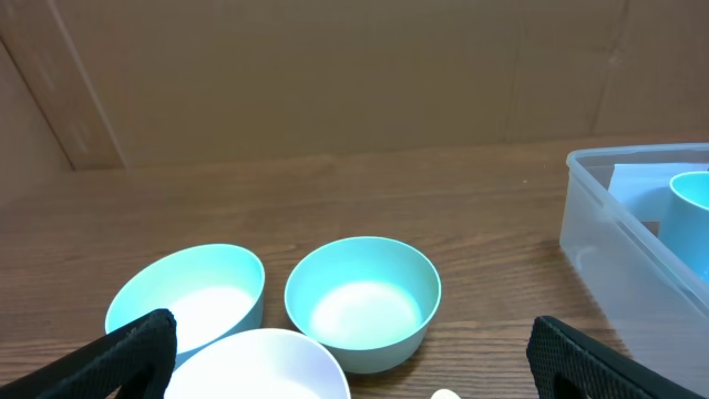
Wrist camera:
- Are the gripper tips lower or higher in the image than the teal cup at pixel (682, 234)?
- Lower.
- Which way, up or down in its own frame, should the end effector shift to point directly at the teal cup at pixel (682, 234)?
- Down.
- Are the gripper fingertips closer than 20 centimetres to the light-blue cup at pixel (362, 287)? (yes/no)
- No.
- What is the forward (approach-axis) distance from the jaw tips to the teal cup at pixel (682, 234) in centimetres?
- 17.2 centimetres.
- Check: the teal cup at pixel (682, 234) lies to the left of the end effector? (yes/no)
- No.
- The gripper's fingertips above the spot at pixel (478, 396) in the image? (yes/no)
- Yes.
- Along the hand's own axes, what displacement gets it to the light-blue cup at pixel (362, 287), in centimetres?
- Right 0.6 centimetres; down 14.6 centimetres; forward 19.2 centimetres.
